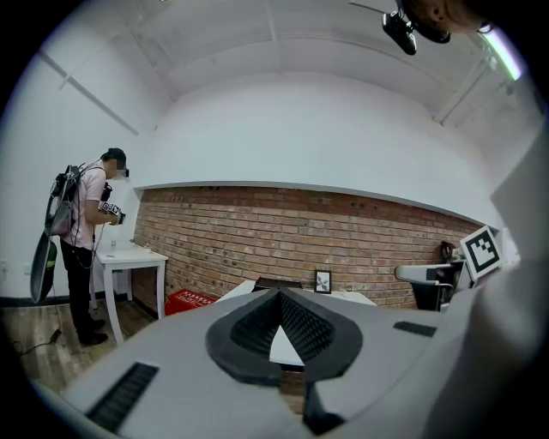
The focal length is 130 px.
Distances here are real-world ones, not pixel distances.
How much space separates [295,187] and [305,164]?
17.3 centimetres

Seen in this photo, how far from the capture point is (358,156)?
2.564 ft

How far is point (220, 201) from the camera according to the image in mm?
1018

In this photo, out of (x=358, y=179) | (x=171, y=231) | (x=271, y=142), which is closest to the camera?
(x=358, y=179)

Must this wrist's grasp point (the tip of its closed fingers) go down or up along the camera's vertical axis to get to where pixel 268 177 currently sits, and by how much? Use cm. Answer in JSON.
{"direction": "up", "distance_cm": 33.7}

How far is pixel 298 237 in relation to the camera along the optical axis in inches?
34.58

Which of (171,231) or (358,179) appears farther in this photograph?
(171,231)

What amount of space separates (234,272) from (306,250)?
0.54 m

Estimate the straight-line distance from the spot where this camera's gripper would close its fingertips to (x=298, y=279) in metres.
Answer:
0.81

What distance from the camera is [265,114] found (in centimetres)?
96.3

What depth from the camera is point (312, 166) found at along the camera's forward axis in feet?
2.67

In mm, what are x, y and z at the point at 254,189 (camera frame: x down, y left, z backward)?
(-247, 167, -995)

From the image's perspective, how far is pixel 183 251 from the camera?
0.97 metres

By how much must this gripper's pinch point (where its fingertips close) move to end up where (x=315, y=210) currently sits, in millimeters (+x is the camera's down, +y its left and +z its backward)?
(-124, -276, -790)

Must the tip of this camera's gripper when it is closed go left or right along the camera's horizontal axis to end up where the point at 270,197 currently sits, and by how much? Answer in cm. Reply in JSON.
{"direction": "left", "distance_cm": 4.5}

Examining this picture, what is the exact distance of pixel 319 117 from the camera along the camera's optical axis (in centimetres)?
88.3

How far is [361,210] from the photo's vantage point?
2.797 ft

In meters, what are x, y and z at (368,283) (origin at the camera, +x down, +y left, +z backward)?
(0.447, -0.656, -0.746)

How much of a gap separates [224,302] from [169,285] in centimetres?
138.6

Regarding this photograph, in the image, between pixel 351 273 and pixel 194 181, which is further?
pixel 194 181

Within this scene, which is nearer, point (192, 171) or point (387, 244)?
point (387, 244)

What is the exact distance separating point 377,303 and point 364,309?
1092mm

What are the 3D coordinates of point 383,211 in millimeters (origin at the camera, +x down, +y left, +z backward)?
(-69, -826, -826)

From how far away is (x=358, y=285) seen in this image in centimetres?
75.2

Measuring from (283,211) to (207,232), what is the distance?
638 millimetres

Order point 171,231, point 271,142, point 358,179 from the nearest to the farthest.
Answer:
point 358,179 < point 271,142 < point 171,231

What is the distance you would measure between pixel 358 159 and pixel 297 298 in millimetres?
1018
